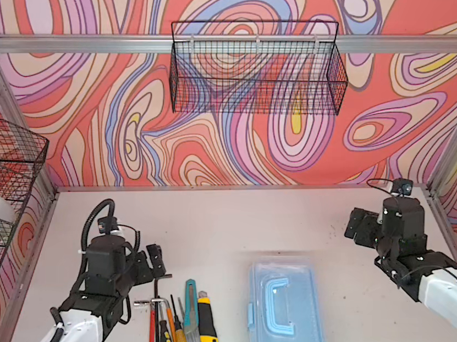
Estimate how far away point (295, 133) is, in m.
1.146
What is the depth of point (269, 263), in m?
0.953
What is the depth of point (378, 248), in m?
0.742
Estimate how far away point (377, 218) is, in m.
0.786
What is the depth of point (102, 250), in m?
0.648
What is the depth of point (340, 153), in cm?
119.5
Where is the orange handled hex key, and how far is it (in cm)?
(167, 307), 97.1 cm
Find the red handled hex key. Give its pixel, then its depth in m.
(152, 321), 0.941 m
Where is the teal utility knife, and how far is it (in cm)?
(191, 295), 98.4 cm
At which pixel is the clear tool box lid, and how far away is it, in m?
(286, 323), 0.815 m
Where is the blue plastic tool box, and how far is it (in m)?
(286, 328), 0.811 m
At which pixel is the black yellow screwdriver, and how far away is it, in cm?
(165, 339), 90.2 cm
